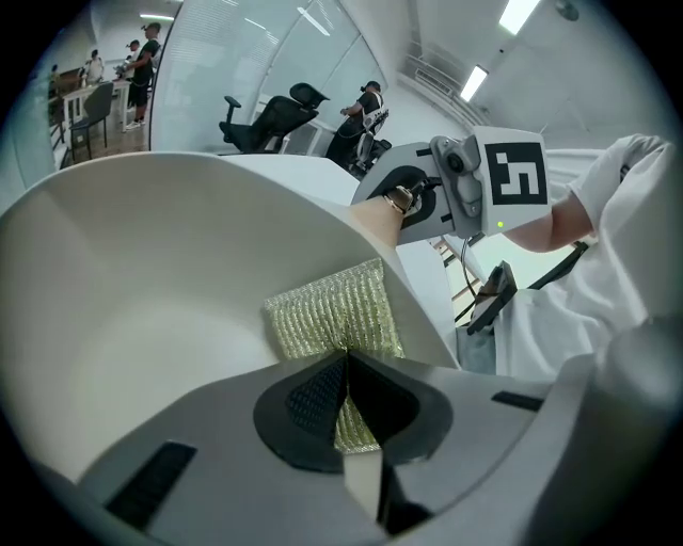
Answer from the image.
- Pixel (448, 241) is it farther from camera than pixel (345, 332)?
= yes
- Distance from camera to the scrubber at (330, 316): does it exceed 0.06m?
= yes
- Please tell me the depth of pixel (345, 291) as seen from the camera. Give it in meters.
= 0.116
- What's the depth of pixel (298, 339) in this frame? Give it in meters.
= 0.114
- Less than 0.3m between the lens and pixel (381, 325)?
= yes
